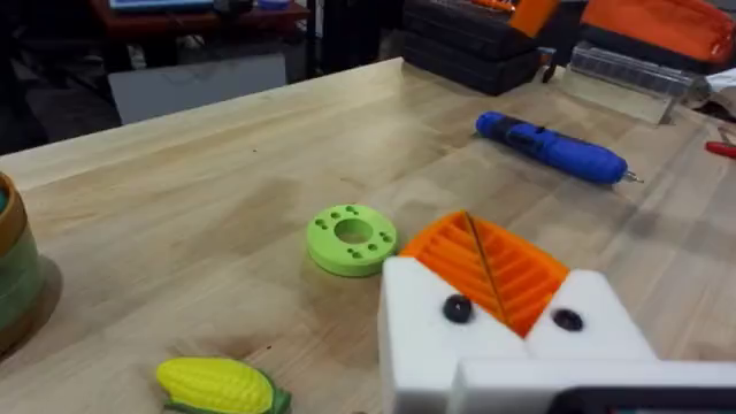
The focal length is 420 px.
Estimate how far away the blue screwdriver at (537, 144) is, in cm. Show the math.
Physical span ~ 23.5 cm
Edges: (476, 124), (639, 178)
Span in the image = sqrt((639 - 476)**2 + (178 - 124)**2) = 172 px
Depth = focal length * physical span / span in the image = 420 * 23.5 / 172 = 57.4 cm
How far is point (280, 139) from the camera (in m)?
0.577
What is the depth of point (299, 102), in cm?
67.6
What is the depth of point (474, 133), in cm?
64.7
